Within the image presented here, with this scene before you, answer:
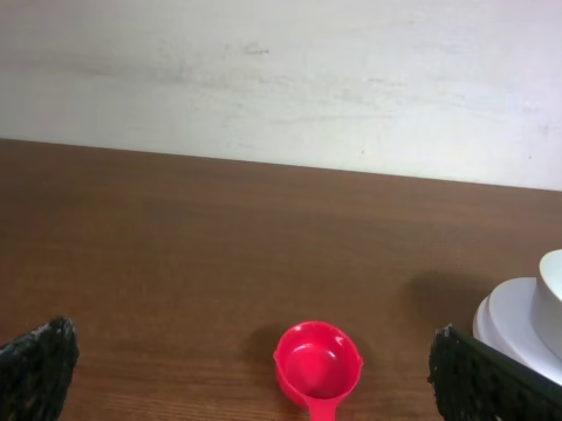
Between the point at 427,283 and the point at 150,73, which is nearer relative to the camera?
the point at 427,283

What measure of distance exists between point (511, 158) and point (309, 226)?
388 millimetres

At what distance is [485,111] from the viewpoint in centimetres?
59.4

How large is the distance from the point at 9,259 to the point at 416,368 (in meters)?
0.382

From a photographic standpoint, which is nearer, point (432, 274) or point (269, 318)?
point (269, 318)

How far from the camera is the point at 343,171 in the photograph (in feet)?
2.078

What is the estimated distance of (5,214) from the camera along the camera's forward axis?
419 millimetres

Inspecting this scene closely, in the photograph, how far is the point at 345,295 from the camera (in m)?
0.365

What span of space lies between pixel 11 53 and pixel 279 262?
0.524m

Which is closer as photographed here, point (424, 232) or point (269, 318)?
point (269, 318)

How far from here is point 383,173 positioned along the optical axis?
641 millimetres

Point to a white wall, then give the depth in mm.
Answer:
[272,82], 573 mm

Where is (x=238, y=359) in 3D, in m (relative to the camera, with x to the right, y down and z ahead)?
(-0.033, 0.114, 0.289)

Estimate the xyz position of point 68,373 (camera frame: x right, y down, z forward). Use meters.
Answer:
(-0.052, 0.040, 0.089)

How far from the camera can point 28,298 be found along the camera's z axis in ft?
1.030

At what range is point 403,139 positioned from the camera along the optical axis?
617mm

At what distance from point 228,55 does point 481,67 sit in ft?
1.206

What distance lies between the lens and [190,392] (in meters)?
0.260
